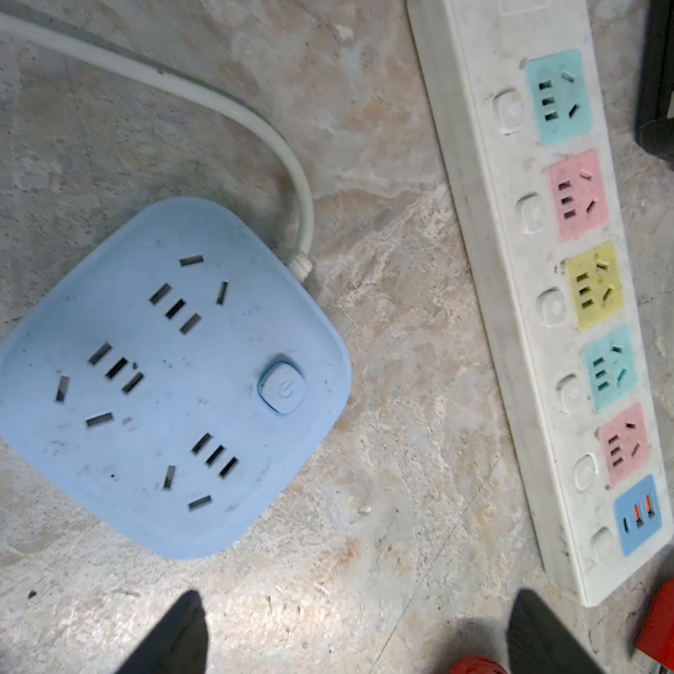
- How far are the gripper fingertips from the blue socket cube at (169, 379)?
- 9.4 centimeters
